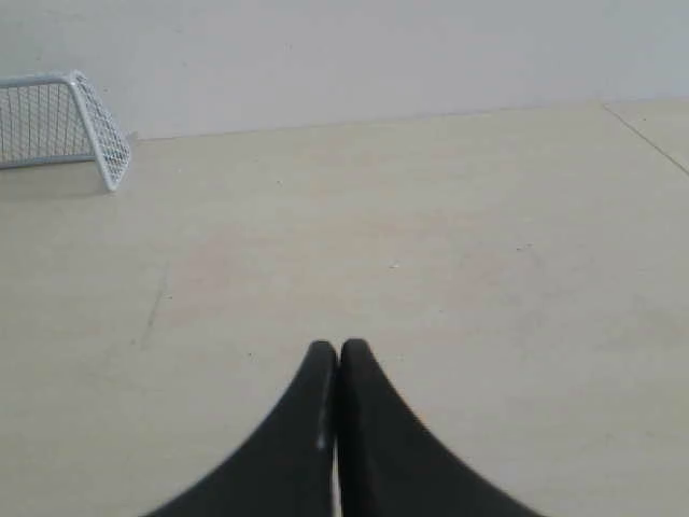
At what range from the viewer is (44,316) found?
1.353ft

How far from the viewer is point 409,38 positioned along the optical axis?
61.8cm

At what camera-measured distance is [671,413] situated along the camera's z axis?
30.3 cm

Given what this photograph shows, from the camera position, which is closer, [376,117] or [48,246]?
[48,246]

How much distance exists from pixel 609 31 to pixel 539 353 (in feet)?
1.50

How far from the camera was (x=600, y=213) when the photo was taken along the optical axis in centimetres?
47.3

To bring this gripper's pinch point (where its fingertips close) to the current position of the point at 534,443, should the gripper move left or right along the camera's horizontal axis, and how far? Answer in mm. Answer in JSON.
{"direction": "right", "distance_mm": 106}

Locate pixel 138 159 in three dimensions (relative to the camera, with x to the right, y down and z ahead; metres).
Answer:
(-0.244, -0.092, 0.637)

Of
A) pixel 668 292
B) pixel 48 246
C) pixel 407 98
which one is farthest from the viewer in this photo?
pixel 407 98

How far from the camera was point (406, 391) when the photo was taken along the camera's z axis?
32.9 cm

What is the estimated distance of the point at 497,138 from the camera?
0.62 metres

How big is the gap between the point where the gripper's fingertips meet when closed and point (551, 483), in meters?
0.21

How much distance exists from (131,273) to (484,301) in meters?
0.29

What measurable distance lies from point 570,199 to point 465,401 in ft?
0.85

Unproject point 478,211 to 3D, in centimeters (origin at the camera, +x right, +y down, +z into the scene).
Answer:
(12.5, -2.3, 49.1)

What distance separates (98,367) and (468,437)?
0.809ft

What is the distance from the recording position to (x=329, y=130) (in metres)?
0.67

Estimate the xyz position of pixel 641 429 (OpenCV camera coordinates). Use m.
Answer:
(0.165, 0.106, 0.297)

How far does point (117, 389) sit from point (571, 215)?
0.39 m

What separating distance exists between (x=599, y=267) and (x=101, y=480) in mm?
368

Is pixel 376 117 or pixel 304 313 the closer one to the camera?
pixel 304 313

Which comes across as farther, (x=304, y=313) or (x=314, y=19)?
(x=314, y=19)

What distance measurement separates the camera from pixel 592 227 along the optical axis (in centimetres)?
45.7

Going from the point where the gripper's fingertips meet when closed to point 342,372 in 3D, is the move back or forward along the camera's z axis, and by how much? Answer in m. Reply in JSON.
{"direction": "back", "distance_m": 0.021}

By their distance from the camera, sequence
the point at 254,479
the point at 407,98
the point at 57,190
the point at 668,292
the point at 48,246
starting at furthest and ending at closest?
1. the point at 407,98
2. the point at 57,190
3. the point at 48,246
4. the point at 668,292
5. the point at 254,479

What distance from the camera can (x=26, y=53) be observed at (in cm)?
61.1

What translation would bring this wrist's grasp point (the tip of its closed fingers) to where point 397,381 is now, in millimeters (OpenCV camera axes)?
(35, 60, 215)
